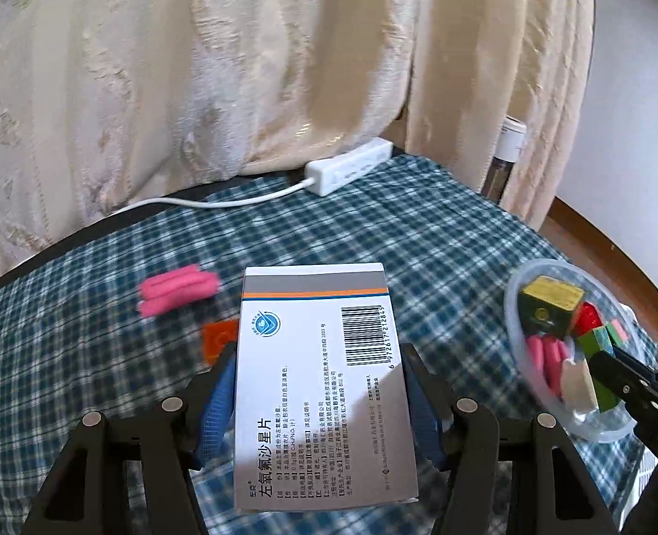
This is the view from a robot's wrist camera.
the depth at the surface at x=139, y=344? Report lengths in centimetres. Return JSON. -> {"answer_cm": 21.2}
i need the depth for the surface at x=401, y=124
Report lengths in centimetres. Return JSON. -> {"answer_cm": 53.1}
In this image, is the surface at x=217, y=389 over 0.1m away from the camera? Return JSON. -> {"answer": false}
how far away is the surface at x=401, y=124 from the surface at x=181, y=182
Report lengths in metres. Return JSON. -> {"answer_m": 0.427}
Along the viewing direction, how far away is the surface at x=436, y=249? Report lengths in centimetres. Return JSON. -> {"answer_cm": 32.5}
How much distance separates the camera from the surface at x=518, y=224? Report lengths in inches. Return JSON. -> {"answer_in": 15.2}
